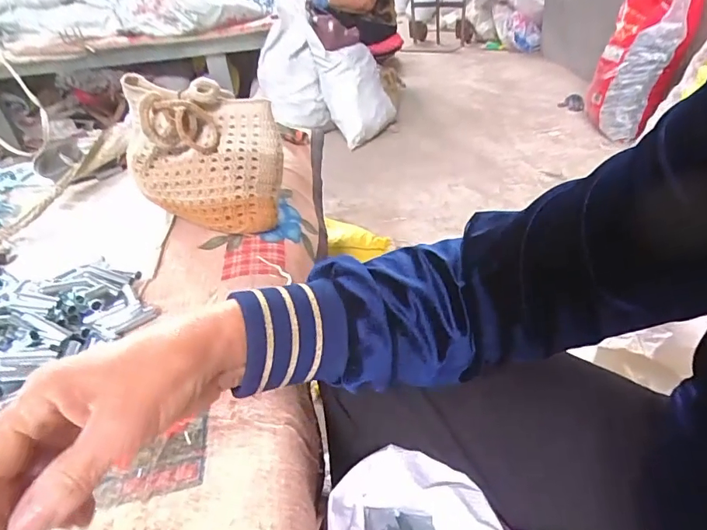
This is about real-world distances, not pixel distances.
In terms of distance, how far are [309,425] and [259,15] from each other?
2.440 m

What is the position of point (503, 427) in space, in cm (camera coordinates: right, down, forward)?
(12.3, 13.4, 38.1)

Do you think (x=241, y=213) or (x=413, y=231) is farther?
(x=413, y=231)

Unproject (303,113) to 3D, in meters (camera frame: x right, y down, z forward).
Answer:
(-0.225, -0.680, 2.082)

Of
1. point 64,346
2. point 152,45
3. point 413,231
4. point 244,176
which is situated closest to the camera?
point 64,346

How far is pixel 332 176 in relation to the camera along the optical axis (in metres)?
1.825

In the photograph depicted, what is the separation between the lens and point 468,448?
1.254ft

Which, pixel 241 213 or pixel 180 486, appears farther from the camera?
pixel 241 213

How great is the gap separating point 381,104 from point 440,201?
0.854 m

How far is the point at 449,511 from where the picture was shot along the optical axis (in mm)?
357

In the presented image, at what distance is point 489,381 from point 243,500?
0.207 metres

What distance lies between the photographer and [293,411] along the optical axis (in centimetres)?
38.0

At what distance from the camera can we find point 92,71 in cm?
208.4

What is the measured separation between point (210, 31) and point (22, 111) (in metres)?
1.079

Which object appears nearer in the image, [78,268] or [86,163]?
[78,268]

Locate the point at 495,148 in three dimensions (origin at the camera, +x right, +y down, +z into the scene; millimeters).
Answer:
(613, -506, 2002)

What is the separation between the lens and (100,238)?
24.26 inches

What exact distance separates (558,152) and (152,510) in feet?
6.462

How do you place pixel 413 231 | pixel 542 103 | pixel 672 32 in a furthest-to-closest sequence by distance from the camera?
pixel 542 103
pixel 672 32
pixel 413 231

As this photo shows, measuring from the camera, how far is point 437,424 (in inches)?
15.12

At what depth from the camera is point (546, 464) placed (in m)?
0.374

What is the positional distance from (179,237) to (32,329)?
209mm

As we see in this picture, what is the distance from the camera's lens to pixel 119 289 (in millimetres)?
516
